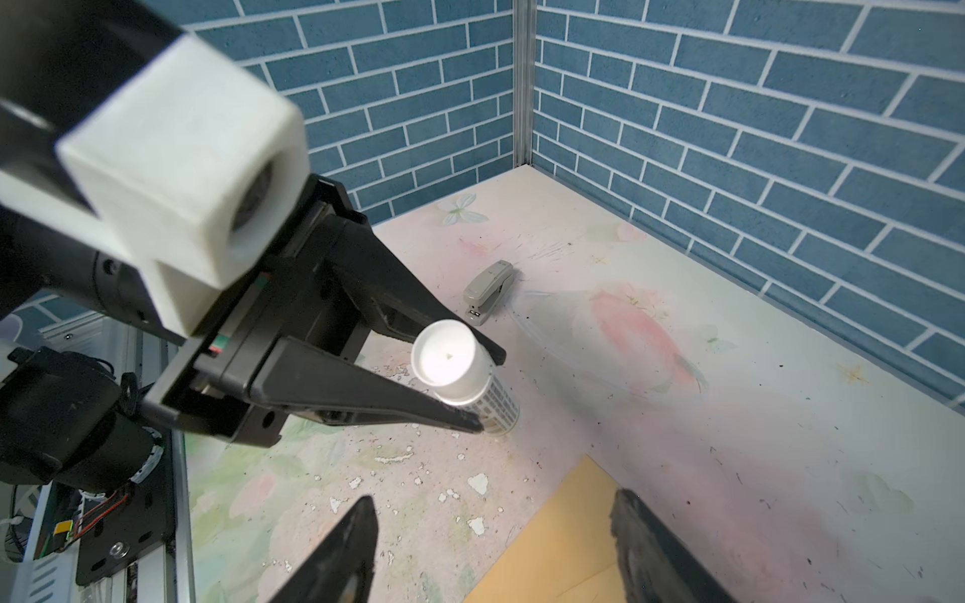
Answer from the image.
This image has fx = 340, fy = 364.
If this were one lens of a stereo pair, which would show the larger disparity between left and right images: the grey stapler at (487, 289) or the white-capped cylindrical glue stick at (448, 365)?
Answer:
the white-capped cylindrical glue stick
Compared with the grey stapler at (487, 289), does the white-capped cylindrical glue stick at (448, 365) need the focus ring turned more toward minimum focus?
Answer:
yes
